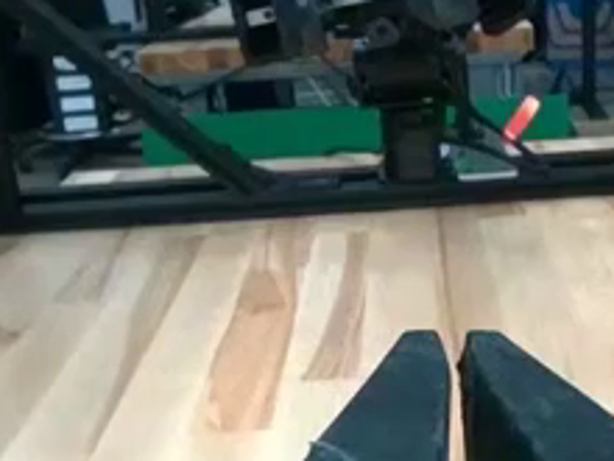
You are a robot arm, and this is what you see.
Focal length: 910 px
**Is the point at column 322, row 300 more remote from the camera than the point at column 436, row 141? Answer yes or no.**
No

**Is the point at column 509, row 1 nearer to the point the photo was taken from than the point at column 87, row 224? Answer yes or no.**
Yes

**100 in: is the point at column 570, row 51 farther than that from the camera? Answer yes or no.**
Yes

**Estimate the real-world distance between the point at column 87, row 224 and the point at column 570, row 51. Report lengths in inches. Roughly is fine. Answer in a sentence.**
The Euclidean distance from the point at column 87, row 224 to the point at column 570, row 51 measures 171 in.

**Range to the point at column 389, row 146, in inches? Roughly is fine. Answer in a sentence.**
The picture puts the point at column 389, row 146 at a depth of 30 in.

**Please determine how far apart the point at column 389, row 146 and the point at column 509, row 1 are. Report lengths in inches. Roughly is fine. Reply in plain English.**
Straight-line distance, the point at column 389, row 146 to the point at column 509, row 1: 9 in.

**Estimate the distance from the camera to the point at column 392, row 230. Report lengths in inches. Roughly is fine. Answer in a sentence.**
The camera's distance to the point at column 392, row 230 comes out to 28 in.

